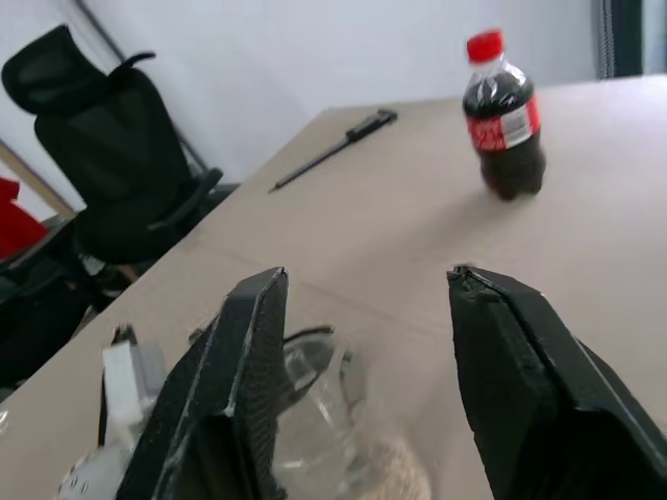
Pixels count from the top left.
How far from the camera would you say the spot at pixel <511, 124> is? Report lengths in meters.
roughly 0.344 meters

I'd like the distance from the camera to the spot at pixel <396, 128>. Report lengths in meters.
roughly 0.624 meters

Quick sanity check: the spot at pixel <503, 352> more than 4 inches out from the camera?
nope

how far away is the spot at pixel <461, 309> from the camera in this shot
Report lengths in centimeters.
roughly 8.8 centimeters

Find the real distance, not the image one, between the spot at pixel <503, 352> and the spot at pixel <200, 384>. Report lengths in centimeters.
roughly 4.8 centimeters

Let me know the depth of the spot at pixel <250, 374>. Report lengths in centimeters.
roughly 6.4 centimeters

